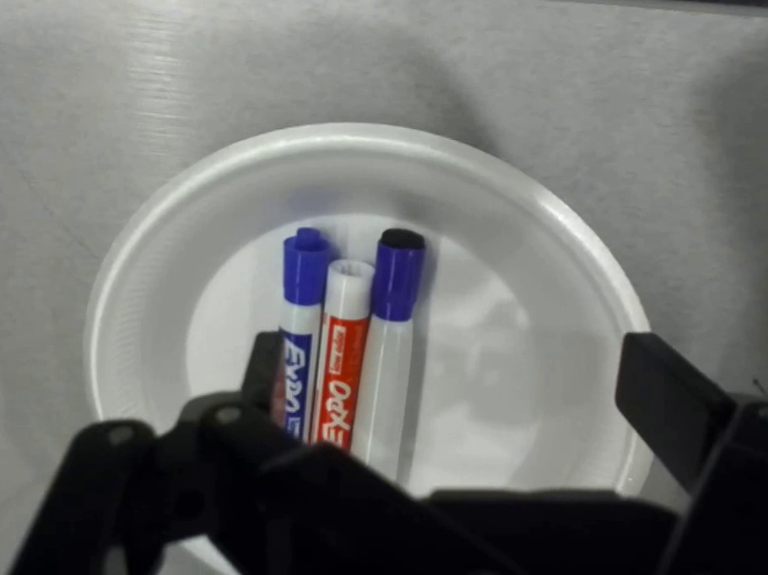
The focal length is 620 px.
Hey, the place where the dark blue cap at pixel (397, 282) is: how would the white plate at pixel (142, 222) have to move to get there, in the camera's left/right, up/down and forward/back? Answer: Right by 9.4 cm, down by 2.2 cm and back by 0.3 cm.
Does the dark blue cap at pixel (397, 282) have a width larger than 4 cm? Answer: No.
